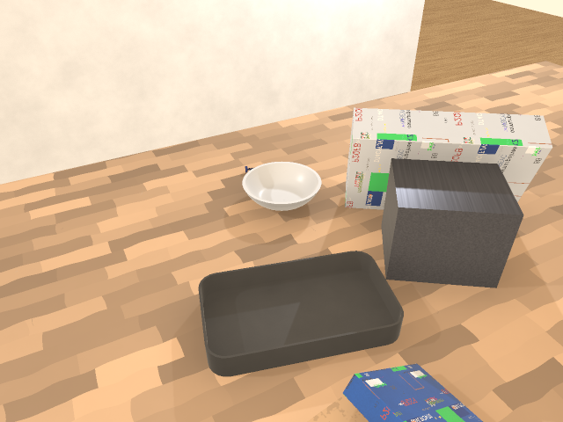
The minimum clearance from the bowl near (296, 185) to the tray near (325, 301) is 2.9 inches.
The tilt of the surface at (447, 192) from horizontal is 0 deg.
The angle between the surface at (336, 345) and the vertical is 0 deg.
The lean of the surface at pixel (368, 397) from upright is 34 deg.
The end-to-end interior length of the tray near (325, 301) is 5.4 inches.
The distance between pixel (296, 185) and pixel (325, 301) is 6.4 inches.
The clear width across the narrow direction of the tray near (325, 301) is 3.0 inches.
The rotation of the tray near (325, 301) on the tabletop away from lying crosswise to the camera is 13 deg.
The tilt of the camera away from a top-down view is 54 deg.
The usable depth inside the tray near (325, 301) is 0.7 inches.
